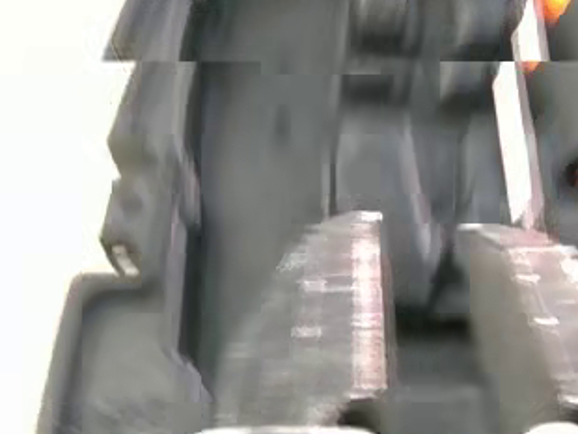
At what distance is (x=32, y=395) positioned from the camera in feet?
0.524

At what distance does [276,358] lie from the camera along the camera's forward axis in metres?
0.061

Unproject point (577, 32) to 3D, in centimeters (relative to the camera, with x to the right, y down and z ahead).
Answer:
(6.2, -4.0, 15.2)

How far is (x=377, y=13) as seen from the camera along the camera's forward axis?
0.160 meters

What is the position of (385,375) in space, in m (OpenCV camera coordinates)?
(0.008, 0.012, 0.057)

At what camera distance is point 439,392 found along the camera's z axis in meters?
0.110

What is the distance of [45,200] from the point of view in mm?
192

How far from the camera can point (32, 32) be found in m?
0.235

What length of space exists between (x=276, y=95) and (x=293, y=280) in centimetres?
8.9

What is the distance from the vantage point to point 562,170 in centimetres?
13.7

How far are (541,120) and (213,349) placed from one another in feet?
0.258

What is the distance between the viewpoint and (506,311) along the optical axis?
70 millimetres

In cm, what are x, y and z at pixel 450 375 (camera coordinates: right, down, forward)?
(2.5, 2.5, 11.2)

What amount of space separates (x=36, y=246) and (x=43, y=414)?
2.65 inches

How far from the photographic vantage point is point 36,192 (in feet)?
0.633

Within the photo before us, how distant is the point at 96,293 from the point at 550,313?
0.066 meters
